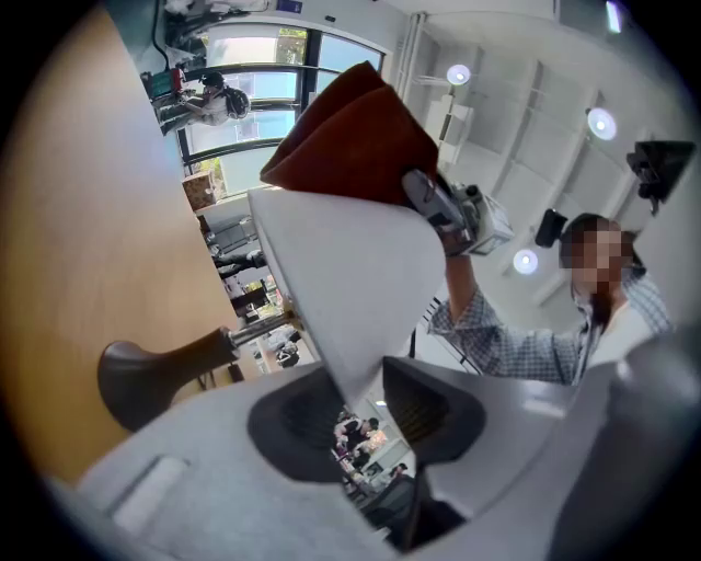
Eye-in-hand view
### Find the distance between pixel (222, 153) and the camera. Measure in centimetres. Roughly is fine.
207 centimetres

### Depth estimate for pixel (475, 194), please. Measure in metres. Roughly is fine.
0.19 metres

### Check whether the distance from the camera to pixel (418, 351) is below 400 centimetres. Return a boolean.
True

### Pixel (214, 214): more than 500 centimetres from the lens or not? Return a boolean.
False

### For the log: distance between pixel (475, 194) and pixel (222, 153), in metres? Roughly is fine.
3.90 metres

